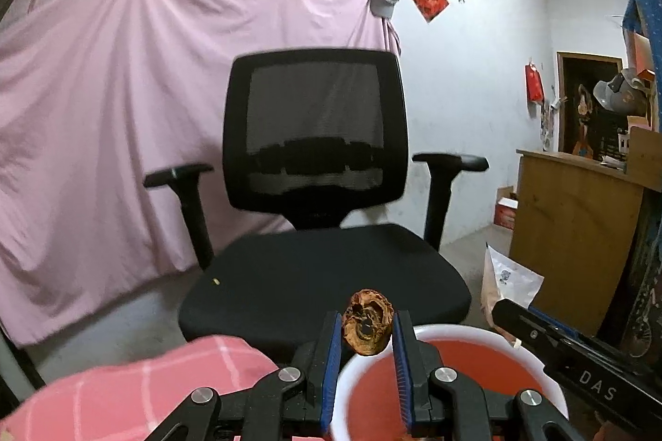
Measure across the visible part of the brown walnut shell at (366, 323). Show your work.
Physical span ≈ 2.9 cm
Endpoints: (364, 356), (370, 289)
Span in pixels = sqrt((370 - 364)^2 + (356 - 289)^2) = 67 px
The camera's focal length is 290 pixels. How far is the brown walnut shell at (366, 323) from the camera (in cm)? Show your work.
Distance from the camera = focal length * physical span / span in pixels = 290 * 2.9 / 67 = 12.6 cm
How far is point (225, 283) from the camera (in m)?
0.461
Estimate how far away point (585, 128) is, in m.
2.855
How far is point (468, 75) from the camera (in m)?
1.536
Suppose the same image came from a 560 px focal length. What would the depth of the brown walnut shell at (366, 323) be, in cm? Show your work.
Distance from the camera = focal length * physical span / span in pixels = 560 * 2.9 / 67 = 24.2 cm
